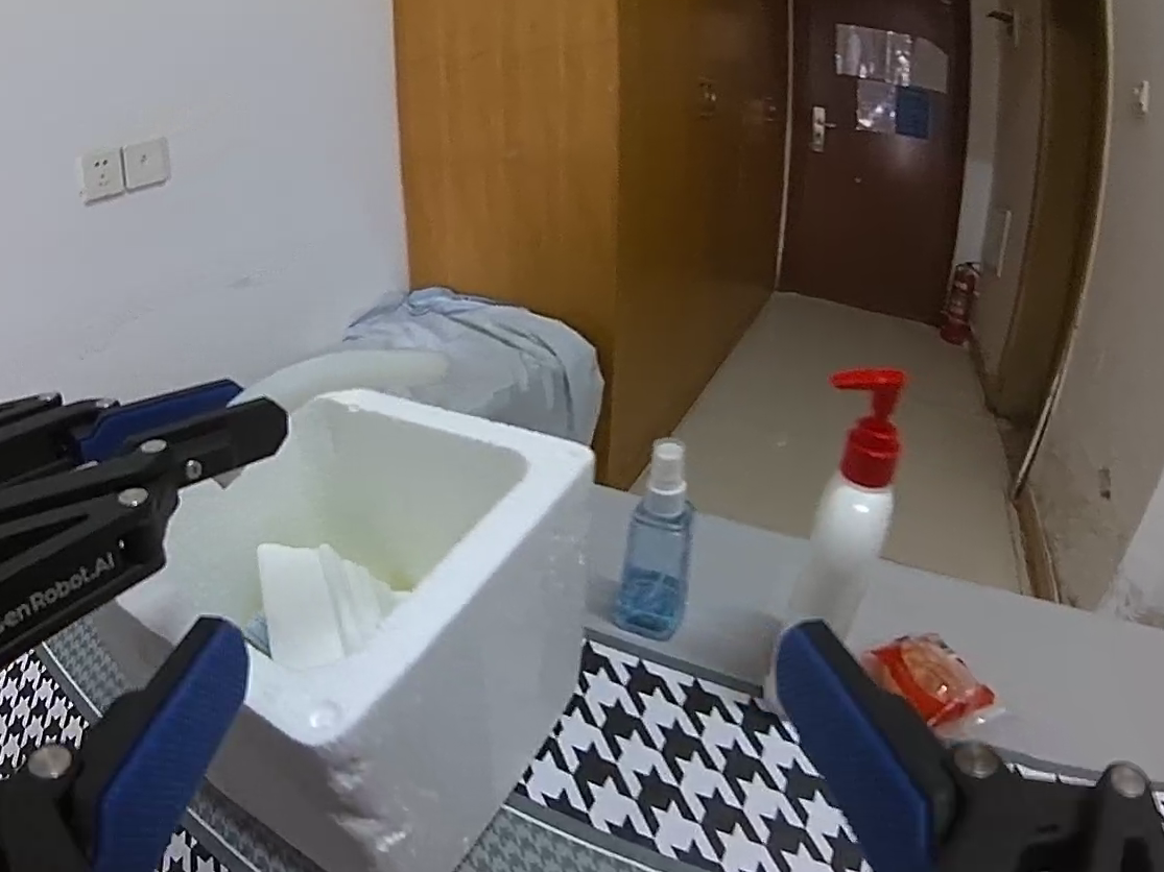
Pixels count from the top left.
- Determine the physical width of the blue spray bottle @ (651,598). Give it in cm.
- 3.8 cm
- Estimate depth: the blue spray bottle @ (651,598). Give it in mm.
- 372 mm
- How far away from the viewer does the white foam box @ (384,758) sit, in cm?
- 17.2 cm
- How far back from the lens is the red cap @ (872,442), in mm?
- 257 mm
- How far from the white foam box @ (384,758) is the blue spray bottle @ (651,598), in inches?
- 9.2 in
